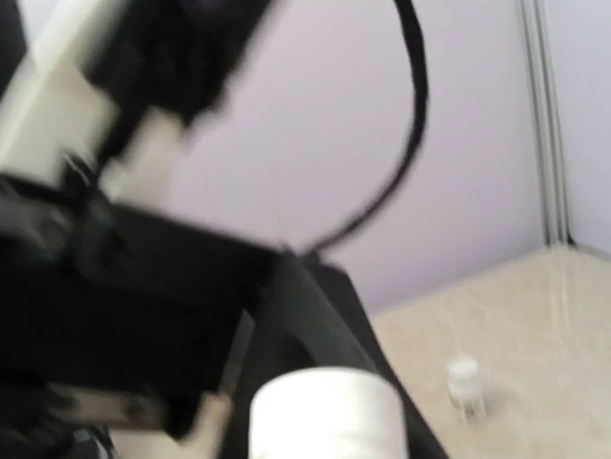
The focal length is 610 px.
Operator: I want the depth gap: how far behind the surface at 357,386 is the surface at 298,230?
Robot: around 28.3 in
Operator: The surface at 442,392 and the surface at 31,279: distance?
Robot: around 21.7 in
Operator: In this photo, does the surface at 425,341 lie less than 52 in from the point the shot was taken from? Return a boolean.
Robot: true
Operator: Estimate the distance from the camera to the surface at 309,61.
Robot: around 30.2 in
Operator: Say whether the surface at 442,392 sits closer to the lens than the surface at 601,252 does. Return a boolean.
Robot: true
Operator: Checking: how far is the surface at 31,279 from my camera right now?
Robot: around 5.2 in
